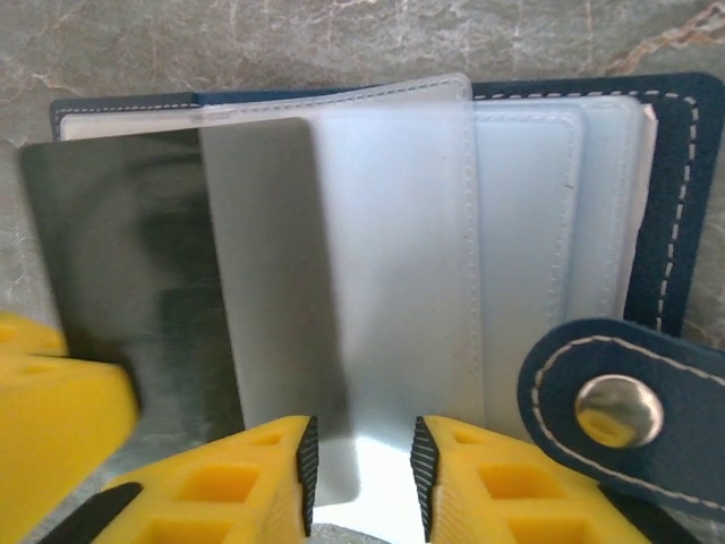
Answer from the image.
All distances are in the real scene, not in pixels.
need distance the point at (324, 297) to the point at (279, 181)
around 2.6 centimeters
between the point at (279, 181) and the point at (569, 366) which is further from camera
the point at (279, 181)
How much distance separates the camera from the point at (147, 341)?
around 11.0 centimeters
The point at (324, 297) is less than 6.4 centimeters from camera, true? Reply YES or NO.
NO
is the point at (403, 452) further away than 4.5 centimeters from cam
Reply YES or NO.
YES
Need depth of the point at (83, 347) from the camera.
around 10.1 centimeters
